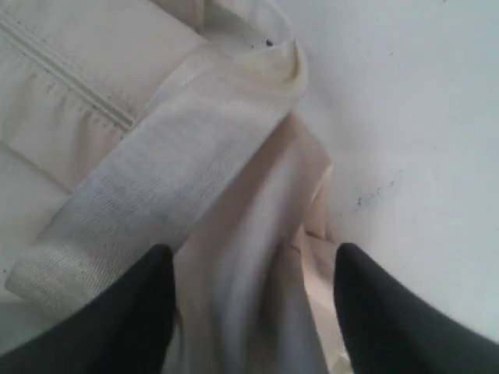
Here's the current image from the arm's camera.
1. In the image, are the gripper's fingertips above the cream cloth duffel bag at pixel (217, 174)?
No.
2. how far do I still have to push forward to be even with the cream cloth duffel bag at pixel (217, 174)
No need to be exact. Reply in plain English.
The remaining forward travel before the fingers are even with the cream cloth duffel bag is 1 centimeter.
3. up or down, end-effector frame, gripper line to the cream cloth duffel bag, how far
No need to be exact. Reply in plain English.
According to the wrist camera, the cream cloth duffel bag sits relative to the claw's center line at 3 centimeters up.
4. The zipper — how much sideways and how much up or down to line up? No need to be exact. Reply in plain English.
To face the zipper head-on, the hand should translate 6 centimeters left and 4 centimeters up.
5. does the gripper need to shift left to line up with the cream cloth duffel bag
Yes
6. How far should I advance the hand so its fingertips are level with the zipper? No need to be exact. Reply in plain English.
The along-axis distance from the fingertips to the zipper works out to 6 centimeters.
